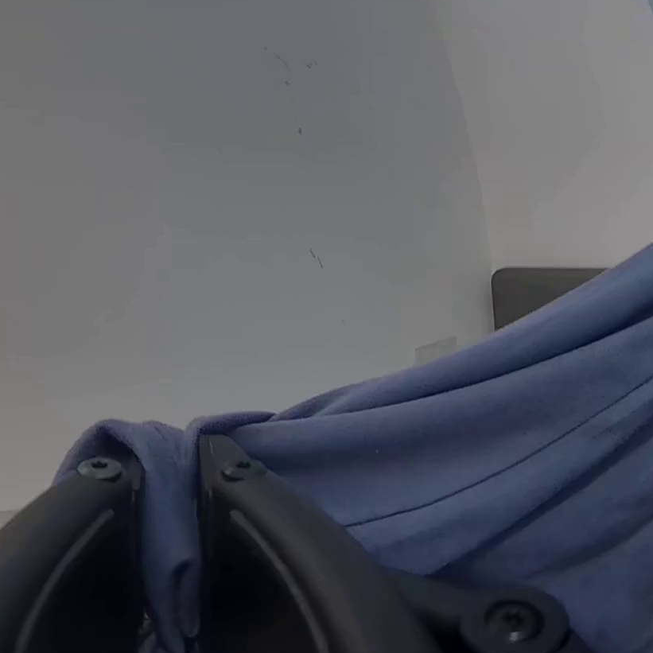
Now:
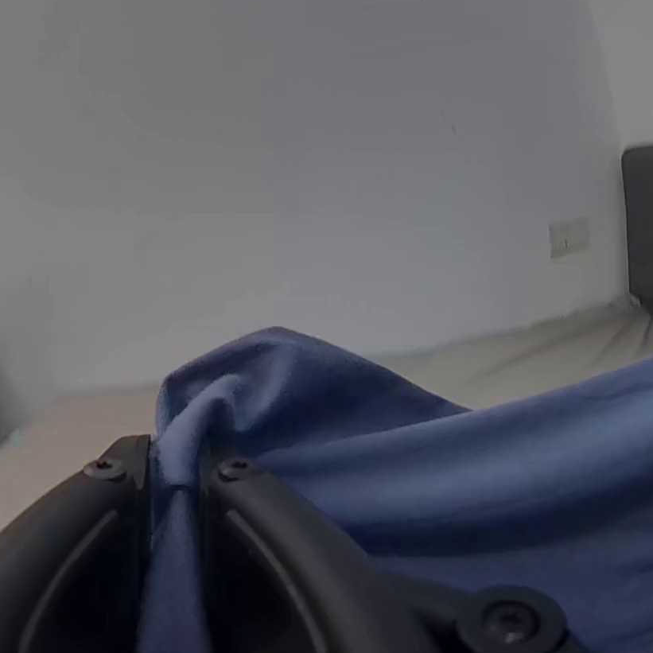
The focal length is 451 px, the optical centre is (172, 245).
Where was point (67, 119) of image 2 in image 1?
out of view
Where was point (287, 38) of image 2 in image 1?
[158, 174]
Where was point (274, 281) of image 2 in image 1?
[138, 418]
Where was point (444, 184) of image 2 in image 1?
[309, 320]
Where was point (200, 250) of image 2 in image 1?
[63, 386]
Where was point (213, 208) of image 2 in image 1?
[76, 346]
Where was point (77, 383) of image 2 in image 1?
out of view
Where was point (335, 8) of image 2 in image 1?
[209, 143]
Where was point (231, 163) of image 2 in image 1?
[94, 301]
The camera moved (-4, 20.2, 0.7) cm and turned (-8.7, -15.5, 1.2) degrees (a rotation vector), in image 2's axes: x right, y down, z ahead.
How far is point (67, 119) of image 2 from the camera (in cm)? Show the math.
Same point in image 1: out of view, so can't triangulate
Depth ≈ 135.5 cm
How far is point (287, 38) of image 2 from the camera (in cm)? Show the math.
Same point in image 1: (158, 174)
Lens distortion: too large to triangulate
Depth ≈ 119.0 cm
